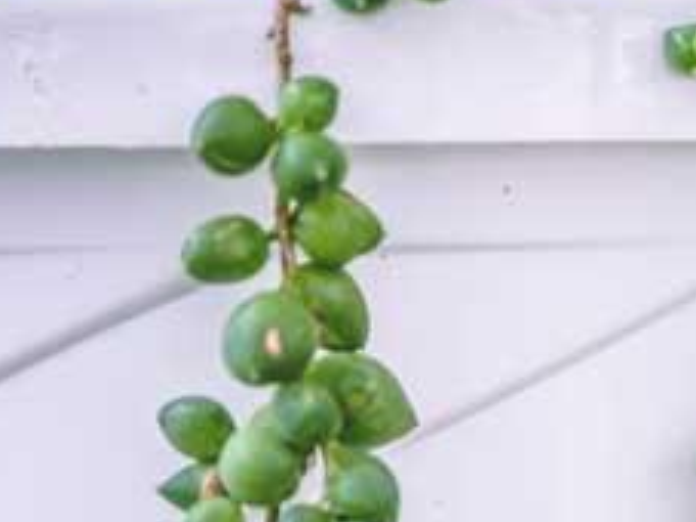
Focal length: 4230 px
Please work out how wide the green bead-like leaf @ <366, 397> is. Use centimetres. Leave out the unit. 1.0
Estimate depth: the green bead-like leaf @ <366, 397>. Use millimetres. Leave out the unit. 402
